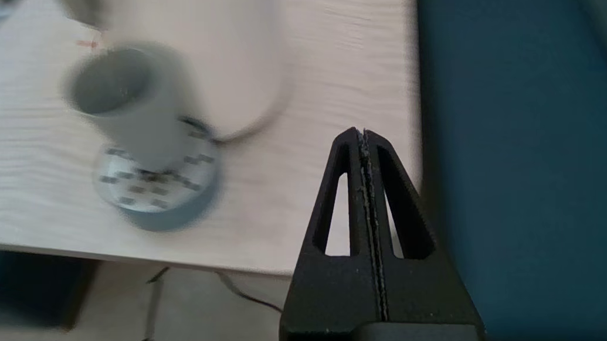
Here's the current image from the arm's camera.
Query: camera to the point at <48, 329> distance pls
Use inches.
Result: Approx. 38.9 in.
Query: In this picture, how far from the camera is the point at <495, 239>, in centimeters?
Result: Approx. 68.5 cm.
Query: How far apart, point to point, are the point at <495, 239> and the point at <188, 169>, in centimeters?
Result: Approx. 56.8 cm.
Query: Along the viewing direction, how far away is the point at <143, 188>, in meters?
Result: Approx. 0.386 m.
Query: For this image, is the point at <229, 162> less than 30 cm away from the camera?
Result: No.
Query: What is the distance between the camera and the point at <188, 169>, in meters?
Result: Approx. 0.396 m.
